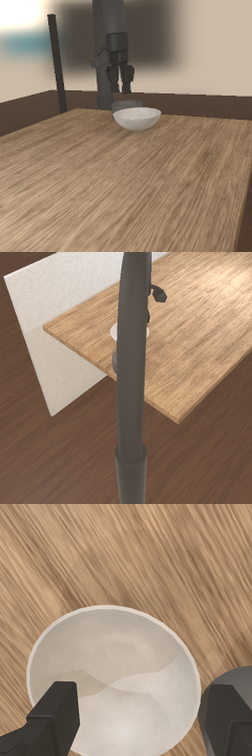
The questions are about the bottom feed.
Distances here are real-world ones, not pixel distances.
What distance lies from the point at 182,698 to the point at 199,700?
2.2 centimetres

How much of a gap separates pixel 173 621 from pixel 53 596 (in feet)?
0.393

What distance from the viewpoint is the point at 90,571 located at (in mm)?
193

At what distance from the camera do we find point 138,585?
18.9 centimetres

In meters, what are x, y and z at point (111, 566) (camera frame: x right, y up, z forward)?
(-0.014, 0.058, 0.188)

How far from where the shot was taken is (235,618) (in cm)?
18.2

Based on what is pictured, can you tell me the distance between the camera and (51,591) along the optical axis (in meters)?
0.204

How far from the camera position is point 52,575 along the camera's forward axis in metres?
0.199

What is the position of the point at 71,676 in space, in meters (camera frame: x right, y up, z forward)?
(-0.055, -0.047, 0.211)

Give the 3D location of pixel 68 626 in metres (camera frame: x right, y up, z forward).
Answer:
(-0.049, 0.003, 0.176)

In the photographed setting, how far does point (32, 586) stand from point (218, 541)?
6.98 inches

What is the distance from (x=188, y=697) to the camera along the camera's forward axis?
172mm

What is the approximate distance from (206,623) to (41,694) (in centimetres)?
16.7

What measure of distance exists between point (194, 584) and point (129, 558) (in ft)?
0.209

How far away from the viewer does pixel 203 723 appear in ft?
0.607

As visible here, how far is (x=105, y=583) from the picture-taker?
0.193 m

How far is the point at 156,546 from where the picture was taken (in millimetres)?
178
